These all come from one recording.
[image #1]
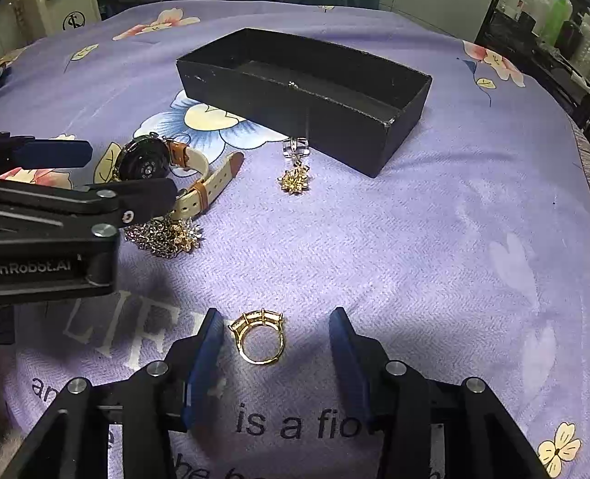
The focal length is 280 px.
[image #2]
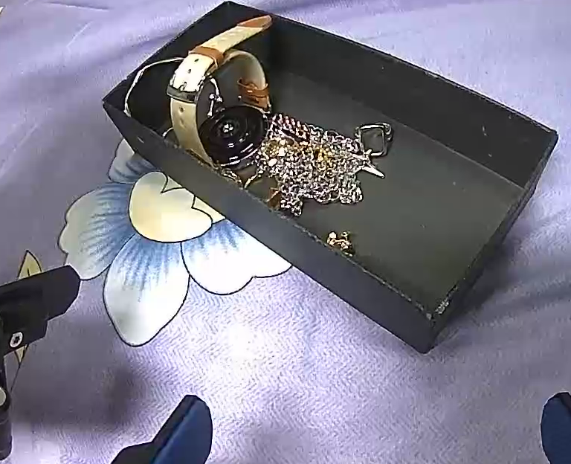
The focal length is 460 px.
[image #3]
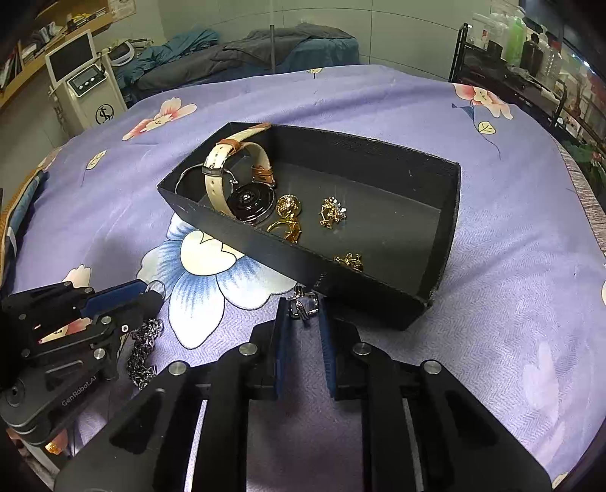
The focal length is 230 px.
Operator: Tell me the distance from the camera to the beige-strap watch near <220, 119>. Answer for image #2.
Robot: 234 millimeters.
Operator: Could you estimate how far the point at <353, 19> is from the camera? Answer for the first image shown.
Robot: 330 millimeters.
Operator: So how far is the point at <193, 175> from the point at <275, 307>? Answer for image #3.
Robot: 135 millimeters.
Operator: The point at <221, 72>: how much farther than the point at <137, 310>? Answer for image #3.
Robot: 592 millimeters.
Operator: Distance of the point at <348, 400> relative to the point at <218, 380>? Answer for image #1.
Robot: 56 millimeters.
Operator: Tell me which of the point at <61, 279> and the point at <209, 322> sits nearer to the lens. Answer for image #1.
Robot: The point at <61, 279>.
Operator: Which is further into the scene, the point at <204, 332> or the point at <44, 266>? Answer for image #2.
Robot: The point at <44, 266>.
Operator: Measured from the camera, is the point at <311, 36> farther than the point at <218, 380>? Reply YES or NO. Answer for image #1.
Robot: YES.
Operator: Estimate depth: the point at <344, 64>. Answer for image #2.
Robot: 217 millimeters.
